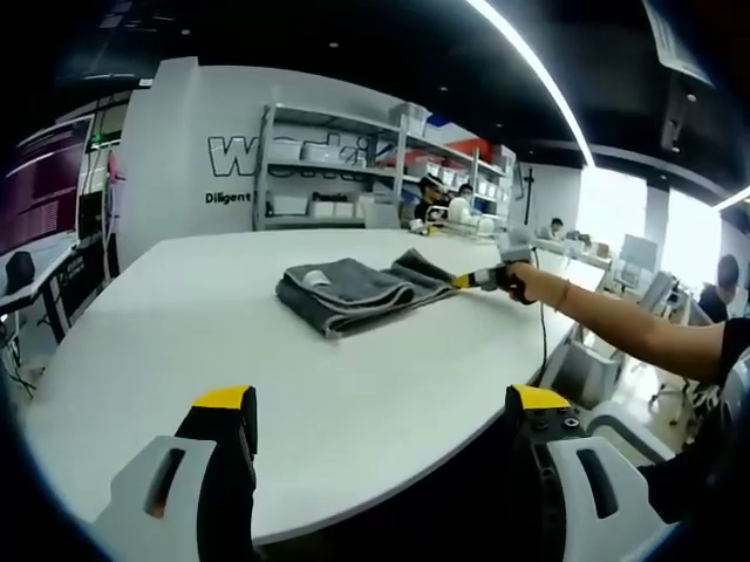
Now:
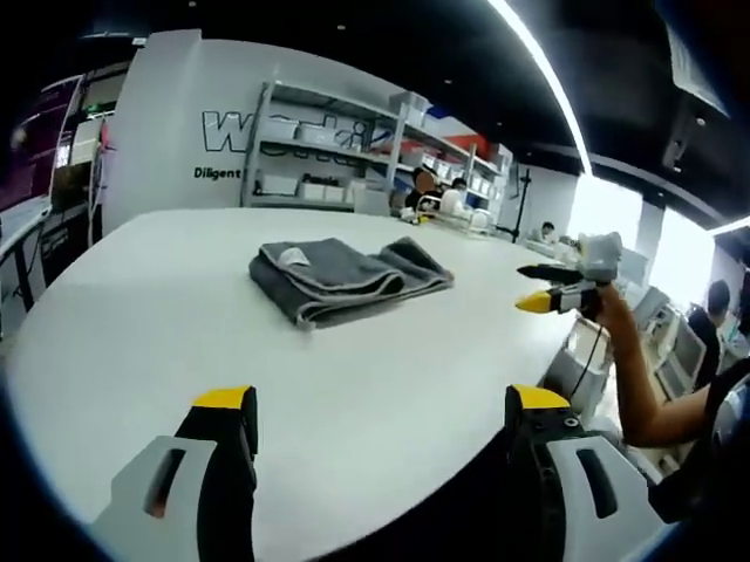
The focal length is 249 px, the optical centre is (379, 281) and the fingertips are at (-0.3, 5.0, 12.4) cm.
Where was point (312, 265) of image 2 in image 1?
[333, 284]
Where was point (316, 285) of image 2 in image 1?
[339, 301]
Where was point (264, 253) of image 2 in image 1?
[289, 276]
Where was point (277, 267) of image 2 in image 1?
[303, 288]
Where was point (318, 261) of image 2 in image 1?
[337, 280]
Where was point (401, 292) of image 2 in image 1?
[413, 301]
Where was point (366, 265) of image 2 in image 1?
[380, 280]
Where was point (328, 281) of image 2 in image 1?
[349, 297]
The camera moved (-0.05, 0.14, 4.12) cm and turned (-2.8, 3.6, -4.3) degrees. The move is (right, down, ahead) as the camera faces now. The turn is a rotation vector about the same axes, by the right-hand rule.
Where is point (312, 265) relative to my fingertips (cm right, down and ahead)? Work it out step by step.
Match in image 1: (333, 284)
Lens distortion: small
Corrected for the turn = (333, 284) rotated by (2.8, -3.6, 4.3) degrees = (317, 268)
Parallax in x = 317 - 312 = 5 px, too small to triangulate
Depth by eye ~ 32.1 cm
Right of the camera ~ -8.8 cm
Down from the camera ~ -2.1 cm
From the fingertips = (right, down, depth) - fingertips = (-8.8, -2.1, 32.1) - (-0.3, 5.0, 12.4) = (-8.5, -7.1, 19.7) cm
Is that point where the fingertips would close? no
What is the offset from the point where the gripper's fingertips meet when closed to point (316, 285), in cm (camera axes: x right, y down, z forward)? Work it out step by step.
Match in image 1: (339, 301)
Lens distortion: small
Corrected for the turn = (339, 301) rotated by (2.8, -3.6, 4.3) degrees = (322, 285)
Parallax in x = 322 - 316 = 6 px, too small to triangulate
Depth by eye ~ 26.8 cm
Right of the camera = (x - centre x) * depth / focal length = (316 - 379) * 26.8 / 249 = -6.8 cm
Down from the camera = (y - centre y) * depth / focal length = (285 - 281) * 26.8 / 249 = 0.4 cm
From the fingertips = (right, down, depth) - fingertips = (-6.8, 0.4, 26.8) - (-0.3, 5.0, 12.4) = (-6.5, -4.6, 14.4) cm
Is that point where the fingertips would close? no
